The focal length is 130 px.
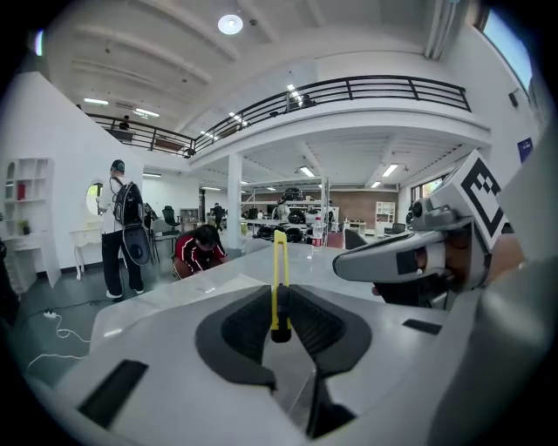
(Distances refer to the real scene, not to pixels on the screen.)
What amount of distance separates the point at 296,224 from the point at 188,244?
173.3 cm

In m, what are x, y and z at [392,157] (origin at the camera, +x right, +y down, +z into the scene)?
(3.135, -1.835, 2.740)

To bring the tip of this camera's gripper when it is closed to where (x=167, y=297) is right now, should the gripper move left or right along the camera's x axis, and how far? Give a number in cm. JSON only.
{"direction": "left", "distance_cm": 36.7}

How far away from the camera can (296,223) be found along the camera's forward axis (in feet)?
7.985

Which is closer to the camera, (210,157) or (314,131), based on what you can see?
(314,131)

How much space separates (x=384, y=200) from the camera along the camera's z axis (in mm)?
4502

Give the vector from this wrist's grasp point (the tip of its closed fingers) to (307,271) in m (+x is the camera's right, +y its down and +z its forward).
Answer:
(0.120, 0.163, 0.459)

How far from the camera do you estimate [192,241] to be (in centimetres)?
111.0

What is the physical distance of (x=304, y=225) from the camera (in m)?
2.262

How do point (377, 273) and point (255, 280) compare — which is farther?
point (255, 280)

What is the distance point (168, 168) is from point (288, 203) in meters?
4.020

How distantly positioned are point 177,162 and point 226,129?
196.9 centimetres

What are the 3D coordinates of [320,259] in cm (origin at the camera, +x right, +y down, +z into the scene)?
(23.4, 20.3, 71.5)

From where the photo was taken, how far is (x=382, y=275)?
9.3 centimetres

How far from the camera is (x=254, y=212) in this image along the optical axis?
10.717ft

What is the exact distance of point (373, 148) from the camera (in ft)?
8.643

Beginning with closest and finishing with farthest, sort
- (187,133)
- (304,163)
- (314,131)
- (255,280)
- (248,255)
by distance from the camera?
(255,280) → (248,255) → (314,131) → (304,163) → (187,133)

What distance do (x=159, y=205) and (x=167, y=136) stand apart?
250.6 cm

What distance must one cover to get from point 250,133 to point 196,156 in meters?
2.371

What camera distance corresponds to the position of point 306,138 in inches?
84.20

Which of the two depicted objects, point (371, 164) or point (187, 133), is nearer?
point (371, 164)

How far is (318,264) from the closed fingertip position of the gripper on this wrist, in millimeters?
589

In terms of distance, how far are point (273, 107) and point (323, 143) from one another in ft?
4.907

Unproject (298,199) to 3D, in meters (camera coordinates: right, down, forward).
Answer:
(0.365, -0.458, 2.414)

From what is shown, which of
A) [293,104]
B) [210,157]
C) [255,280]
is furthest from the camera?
[210,157]

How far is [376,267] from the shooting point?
9.7cm

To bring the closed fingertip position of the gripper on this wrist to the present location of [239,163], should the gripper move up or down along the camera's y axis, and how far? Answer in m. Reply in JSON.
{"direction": "up", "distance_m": 1.514}
